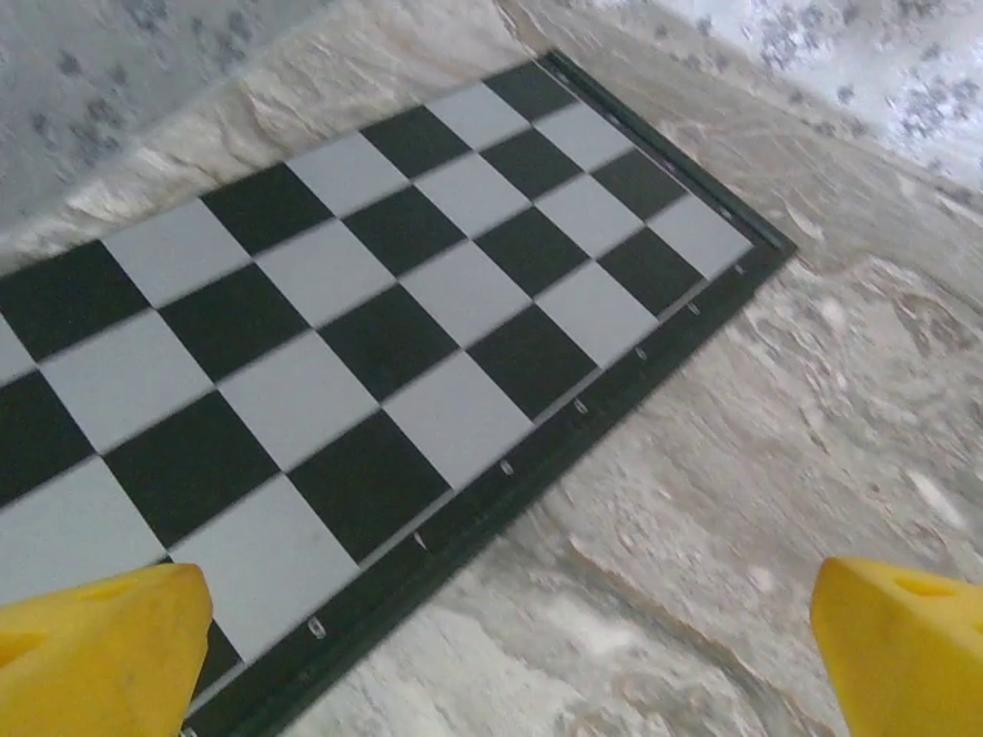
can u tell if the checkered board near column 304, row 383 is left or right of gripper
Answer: Left
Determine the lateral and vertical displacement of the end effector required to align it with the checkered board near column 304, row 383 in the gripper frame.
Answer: Left 2.8 in; down 1.0 in
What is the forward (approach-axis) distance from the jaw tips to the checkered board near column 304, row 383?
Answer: Roughly 4.7 in
